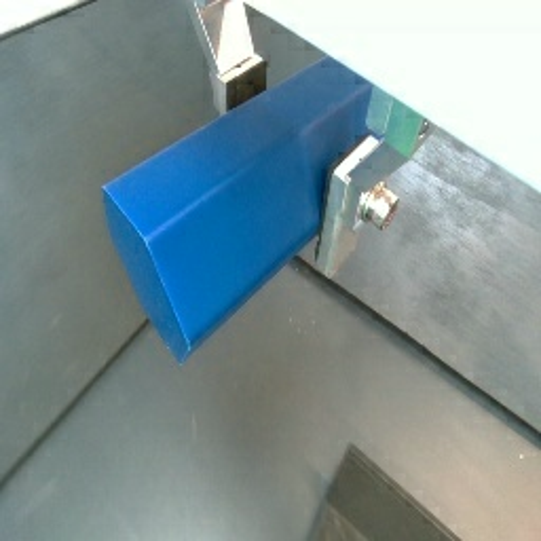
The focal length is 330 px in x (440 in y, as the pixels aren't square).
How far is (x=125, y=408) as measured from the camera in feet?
0.953

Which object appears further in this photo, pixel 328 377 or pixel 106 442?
pixel 328 377

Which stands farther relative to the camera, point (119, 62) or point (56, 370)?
point (119, 62)

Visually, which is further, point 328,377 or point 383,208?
point 328,377

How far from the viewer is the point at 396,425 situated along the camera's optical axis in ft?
0.977

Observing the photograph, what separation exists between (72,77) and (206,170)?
258mm

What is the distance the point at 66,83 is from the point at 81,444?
0.763ft

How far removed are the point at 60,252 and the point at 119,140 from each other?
0.095 metres

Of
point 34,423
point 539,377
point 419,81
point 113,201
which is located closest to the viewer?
point 419,81

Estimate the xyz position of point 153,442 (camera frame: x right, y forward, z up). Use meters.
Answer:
(-0.094, 0.279, -0.108)

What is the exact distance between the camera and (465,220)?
31.4cm

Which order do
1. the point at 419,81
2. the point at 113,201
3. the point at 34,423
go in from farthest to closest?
the point at 34,423, the point at 113,201, the point at 419,81

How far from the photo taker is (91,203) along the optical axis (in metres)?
0.296

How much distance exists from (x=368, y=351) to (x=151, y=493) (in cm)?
22.0

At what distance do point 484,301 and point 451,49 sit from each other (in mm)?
306

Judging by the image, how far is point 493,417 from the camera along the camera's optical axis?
12.06 inches

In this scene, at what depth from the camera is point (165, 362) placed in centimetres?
31.4

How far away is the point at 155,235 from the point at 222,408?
0.753 feet

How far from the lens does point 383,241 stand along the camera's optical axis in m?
0.341

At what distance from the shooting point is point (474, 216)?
12.25 inches

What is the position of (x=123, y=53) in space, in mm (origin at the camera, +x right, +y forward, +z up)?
(-135, 316, 158)

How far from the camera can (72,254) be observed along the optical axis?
286mm

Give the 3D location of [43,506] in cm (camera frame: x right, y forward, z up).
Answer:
(-16.9, 25.2, -13.4)
